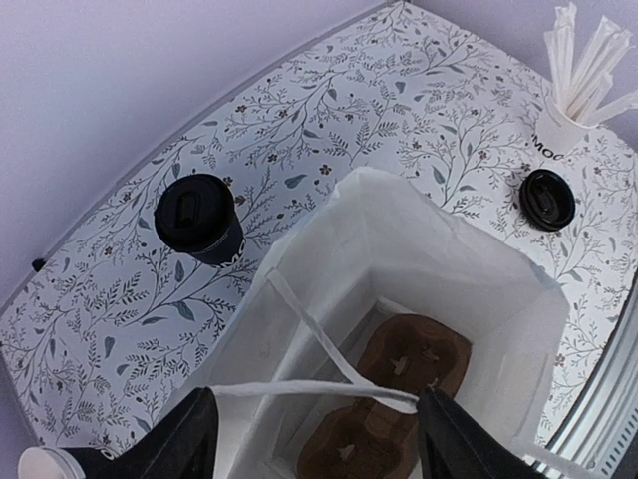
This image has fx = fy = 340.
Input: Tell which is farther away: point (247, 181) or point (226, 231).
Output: point (247, 181)
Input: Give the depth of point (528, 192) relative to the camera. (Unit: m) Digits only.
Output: 0.401
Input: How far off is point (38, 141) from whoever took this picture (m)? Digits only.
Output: 0.355
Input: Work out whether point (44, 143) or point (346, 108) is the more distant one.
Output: point (346, 108)
